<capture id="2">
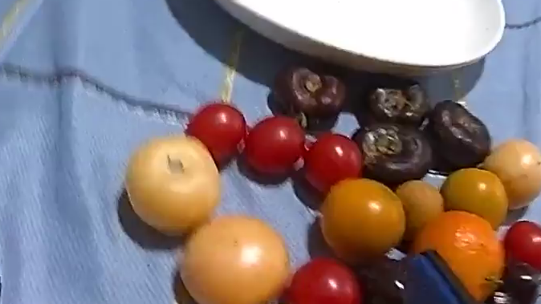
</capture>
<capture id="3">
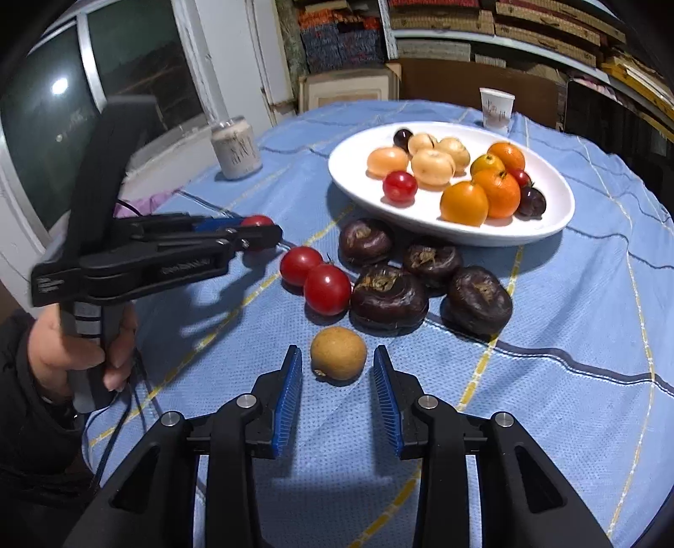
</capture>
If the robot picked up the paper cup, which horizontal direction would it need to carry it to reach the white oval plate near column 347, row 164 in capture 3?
Left.
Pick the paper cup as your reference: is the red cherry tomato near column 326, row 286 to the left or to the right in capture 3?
Left.
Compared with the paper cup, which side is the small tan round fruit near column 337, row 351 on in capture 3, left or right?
Left.
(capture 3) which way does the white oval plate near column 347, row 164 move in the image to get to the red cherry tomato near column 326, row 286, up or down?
Down.
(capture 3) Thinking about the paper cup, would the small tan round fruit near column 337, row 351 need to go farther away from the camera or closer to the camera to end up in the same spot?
Farther.
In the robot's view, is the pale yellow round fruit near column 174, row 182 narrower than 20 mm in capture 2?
No.
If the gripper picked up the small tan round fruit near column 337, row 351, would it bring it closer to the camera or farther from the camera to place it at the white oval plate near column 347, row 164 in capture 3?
Farther.
